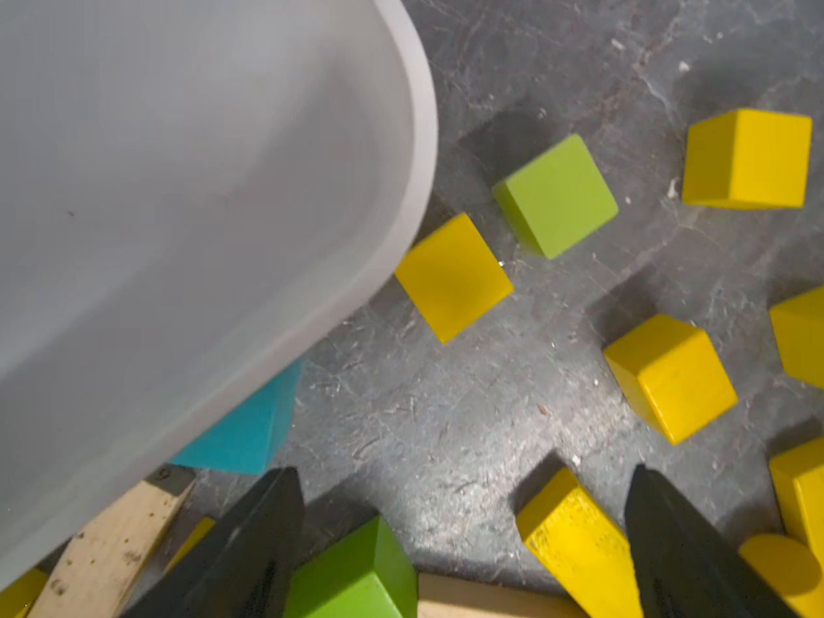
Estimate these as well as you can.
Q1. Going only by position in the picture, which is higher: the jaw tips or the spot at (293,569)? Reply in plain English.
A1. In the picture, the jaw tips appear higher than the spot at (293,569).

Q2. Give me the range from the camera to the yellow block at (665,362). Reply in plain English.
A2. Roughly 154mm from the viewpoint.

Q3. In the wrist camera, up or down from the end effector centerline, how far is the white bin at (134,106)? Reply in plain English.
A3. A correction of 60mm up.

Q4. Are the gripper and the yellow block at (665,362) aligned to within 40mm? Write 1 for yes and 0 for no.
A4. 0

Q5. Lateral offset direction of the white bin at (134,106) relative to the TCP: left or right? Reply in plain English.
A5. Left, as far as I can tell.

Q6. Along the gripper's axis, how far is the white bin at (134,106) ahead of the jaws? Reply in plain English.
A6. About 97mm along the axis.

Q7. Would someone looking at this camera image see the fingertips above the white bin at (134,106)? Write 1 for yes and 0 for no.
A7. 0.

